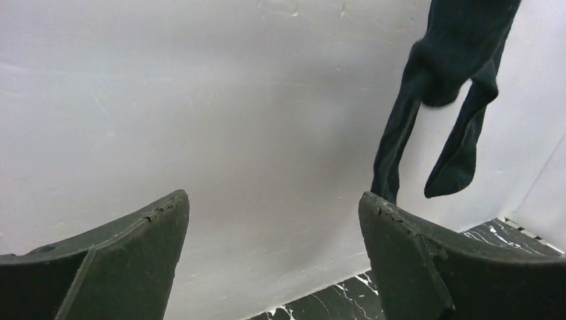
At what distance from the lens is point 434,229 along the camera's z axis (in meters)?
0.093

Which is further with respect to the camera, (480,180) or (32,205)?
(480,180)

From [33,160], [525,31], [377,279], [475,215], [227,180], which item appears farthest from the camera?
[475,215]

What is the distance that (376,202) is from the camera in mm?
126

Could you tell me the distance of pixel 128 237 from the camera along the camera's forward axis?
0.089m

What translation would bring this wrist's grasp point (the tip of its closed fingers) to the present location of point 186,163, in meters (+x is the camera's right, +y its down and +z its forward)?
(-0.059, -0.018, 0.044)

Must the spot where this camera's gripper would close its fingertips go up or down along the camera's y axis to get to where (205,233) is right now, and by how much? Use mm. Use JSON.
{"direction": "down", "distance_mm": 37}

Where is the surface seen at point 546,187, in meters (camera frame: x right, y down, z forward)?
(0.533, 0.048, 0.564)

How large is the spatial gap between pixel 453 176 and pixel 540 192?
46.3cm

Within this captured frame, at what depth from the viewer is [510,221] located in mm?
617

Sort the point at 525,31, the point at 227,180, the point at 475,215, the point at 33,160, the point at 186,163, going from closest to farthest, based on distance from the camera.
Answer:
1. the point at 33,160
2. the point at 186,163
3. the point at 227,180
4. the point at 525,31
5. the point at 475,215

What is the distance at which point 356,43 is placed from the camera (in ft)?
0.735

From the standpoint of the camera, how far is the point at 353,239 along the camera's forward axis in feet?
1.100

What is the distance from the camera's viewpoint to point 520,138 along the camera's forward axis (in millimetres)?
464

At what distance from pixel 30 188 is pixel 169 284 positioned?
101 mm

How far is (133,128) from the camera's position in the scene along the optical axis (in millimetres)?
168

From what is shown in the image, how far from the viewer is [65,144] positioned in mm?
154

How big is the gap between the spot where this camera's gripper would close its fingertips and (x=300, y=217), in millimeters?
130

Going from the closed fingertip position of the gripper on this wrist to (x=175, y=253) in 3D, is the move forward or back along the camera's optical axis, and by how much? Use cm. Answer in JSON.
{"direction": "back", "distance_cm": 2.0}

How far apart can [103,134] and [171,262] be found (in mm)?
87

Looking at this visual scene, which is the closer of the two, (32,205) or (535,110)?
(32,205)

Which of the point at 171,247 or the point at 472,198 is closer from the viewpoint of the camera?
the point at 171,247

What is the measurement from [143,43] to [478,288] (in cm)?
17.2

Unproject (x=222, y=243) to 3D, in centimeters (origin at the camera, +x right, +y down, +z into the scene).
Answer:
(-4.6, 6.7, 23.8)

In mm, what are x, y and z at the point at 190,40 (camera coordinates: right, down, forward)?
(-50, -70, 164)

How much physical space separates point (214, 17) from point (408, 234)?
0.498 feet
